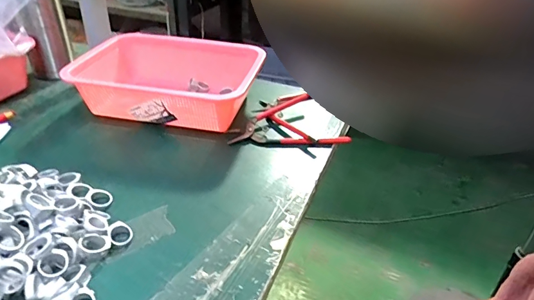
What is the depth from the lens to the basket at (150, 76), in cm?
61.5
